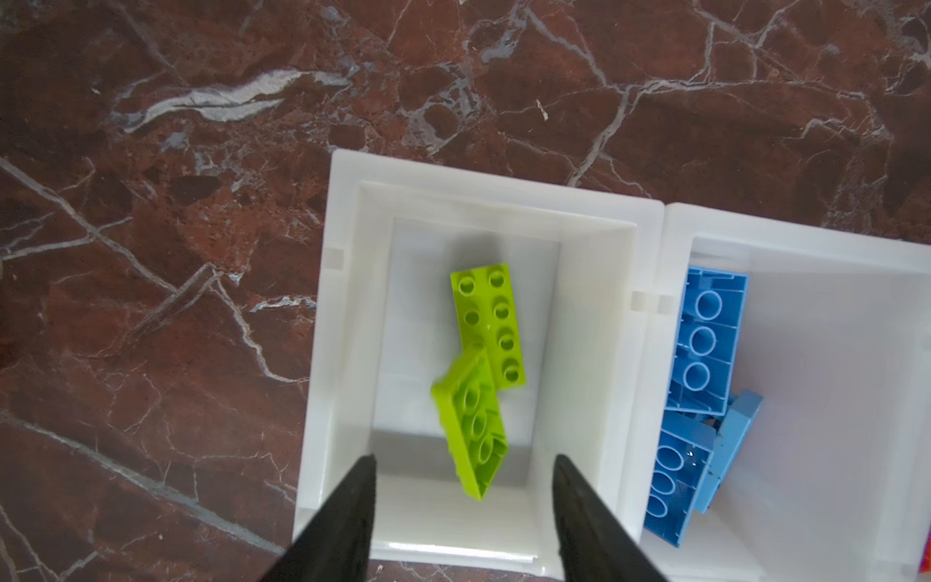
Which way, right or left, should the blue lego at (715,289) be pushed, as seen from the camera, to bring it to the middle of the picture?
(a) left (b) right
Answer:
a
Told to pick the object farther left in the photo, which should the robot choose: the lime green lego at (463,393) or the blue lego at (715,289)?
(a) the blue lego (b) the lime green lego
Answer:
b
